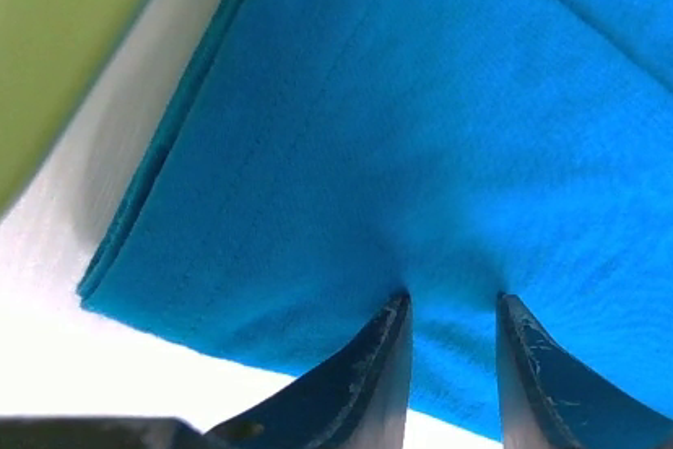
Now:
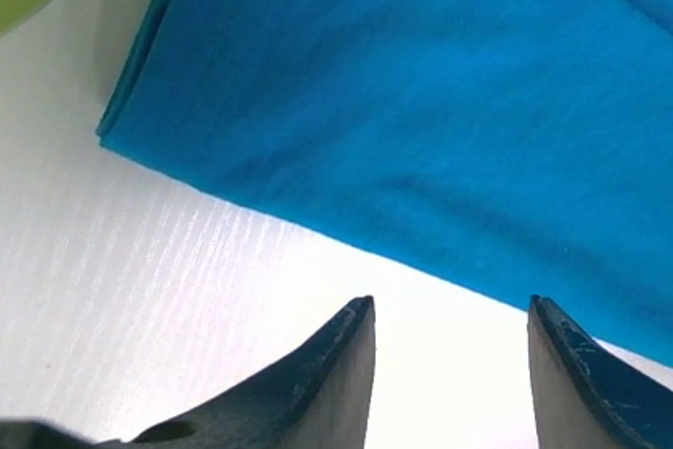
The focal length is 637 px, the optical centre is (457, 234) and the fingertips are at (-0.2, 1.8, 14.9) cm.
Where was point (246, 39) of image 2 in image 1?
[264, 188]
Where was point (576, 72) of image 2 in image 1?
[660, 219]
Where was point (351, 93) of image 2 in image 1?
[388, 243]
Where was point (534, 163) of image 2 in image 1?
[599, 316]
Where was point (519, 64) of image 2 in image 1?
[594, 211]
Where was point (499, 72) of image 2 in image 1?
[569, 219]
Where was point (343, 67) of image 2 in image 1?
[381, 216]
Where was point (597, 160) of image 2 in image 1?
out of view
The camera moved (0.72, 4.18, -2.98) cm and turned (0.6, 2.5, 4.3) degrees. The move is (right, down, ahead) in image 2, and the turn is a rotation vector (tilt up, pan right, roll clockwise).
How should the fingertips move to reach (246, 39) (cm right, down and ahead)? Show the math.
In image 1: (264, 188)
Lens distortion: small
Without the rotation = (264, 188) rotated by (-0.6, -2.5, -4.3) degrees = (231, 210)
Disparity in y = 210 - 39 = 171 px
Pixels from centre = 210 - 234 = -24 px
Depth = (focal length · move down - pixels from centre · move ahead) / disparity = (637 · 4.18 - (-24) · (-2.98)) / 171 = (2662.66 - 71.52) / 171 = 2591.14 / 171 = 15.2 cm
Right of the camera = (x - centre x) · depth / focal length = (246 - 457) · 15.2 / 637 = -5.0 cm
Down from the camera = (y - centre y) · depth / focal length = (39 - 234) · 15.2 / 637 = -4.7 cm
From the fingertips = (right, down, depth) - fingertips = (-5.0, -4.7, 15.2) - (-0.2, 1.8, 14.9) = (-4.8, -6.5, 0.3) cm
Between the fingers? no
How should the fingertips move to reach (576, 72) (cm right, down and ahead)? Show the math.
In image 1: (660, 219)
Lens distortion: small
Without the rotation = (660, 219) rotated by (-0.6, -2.5, -4.3) degrees = (628, 212)
Disparity in y = 212 - 72 = 140 px
Pixels from centre = 212 - 234 = -22 px
Depth = (focal length · move down - pixels from centre · move ahead) / disparity = (637 · 4.18 - (-22) · (-2.98)) / 140 = (2662.66 - 65.56) / 140 = 2597.1 / 140 = 18.6 cm
Right of the camera = (x - centre x) · depth / focal length = (576 - 457) · 18.6 / 637 = 3.5 cm
Down from the camera = (y - centre y) · depth / focal length = (72 - 234) · 18.6 / 637 = -4.7 cm
From the fingertips = (right, down, depth) - fingertips = (3.5, -4.7, 18.6) - (-0.2, 1.8, 14.9) = (3.7, -6.5, 3.7) cm
Between the fingers? no
